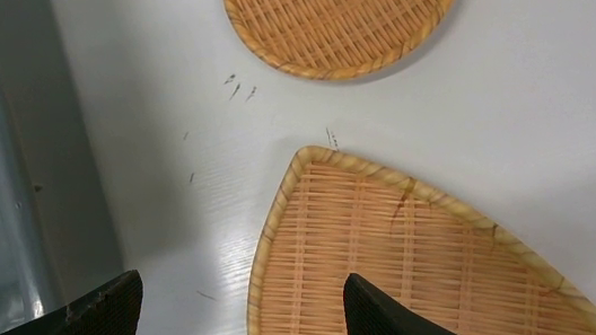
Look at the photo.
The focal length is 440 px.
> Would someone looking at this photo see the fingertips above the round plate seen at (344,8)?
Nope.
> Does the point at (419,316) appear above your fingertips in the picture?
Nope.
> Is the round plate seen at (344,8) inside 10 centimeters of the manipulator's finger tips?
Nope.
